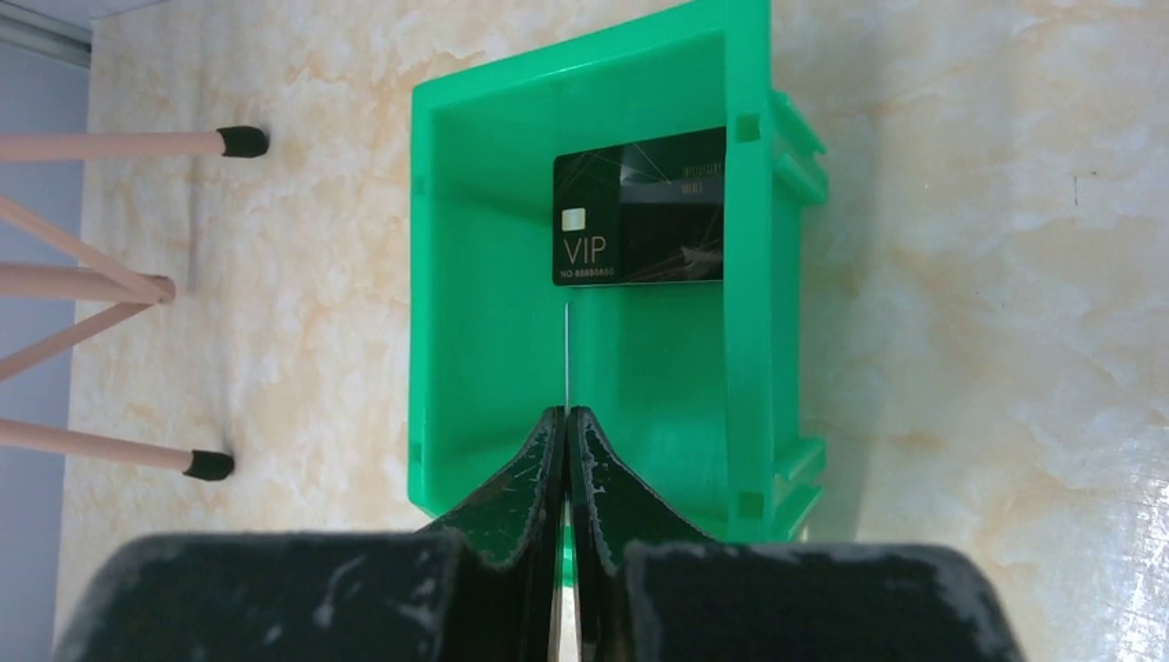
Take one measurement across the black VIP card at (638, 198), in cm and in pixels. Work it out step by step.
Physical span ≈ 5.1 cm
Endpoints: (637, 143), (641, 284)
Apparent span = √((641 − 637)² + (284 − 143)²) = 141 px
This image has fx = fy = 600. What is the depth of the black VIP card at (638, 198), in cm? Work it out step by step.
Distance = focal length × physical span ÷ apparent span = 600 × 5.1 ÷ 141 = 21.7 cm
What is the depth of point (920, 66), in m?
0.190
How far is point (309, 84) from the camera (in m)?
0.362
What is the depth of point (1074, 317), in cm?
17.0
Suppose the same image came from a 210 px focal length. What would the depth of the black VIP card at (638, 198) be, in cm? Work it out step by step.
Distance = focal length × physical span ÷ apparent span = 210 × 5.1 ÷ 141 = 7.6 cm
